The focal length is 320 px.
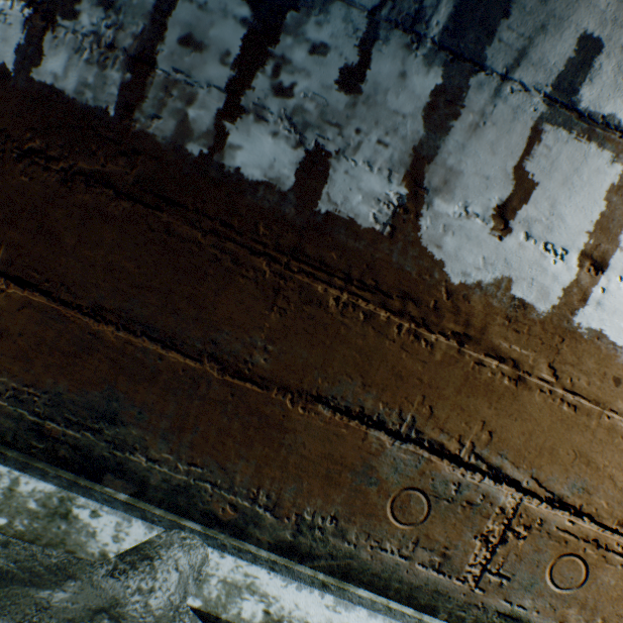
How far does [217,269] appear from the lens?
33.7 inches

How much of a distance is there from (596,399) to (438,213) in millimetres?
681

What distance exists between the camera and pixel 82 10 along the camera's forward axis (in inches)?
31.1

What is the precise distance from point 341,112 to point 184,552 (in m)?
1.23

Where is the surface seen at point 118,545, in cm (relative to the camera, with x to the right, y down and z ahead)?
(-51, 62, 86)

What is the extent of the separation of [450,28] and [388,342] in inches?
31.9

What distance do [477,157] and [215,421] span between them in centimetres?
99

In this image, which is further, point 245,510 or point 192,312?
point 245,510

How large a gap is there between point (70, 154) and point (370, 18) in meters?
0.83

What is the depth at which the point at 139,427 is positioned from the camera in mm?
895

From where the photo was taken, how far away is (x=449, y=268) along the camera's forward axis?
86 cm

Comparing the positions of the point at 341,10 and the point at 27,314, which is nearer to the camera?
the point at 341,10

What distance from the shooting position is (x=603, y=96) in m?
0.82

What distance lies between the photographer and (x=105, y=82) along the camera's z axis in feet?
2.65

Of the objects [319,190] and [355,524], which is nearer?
[319,190]

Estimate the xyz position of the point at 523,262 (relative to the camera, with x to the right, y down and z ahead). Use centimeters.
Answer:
(57, -13, 86)

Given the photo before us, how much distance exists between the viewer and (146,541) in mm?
879

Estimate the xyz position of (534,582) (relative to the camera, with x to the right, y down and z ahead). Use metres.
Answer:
(0.65, 0.79, 0.95)

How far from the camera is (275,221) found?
85 centimetres

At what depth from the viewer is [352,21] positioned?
800 millimetres

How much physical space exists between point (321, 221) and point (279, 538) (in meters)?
0.90
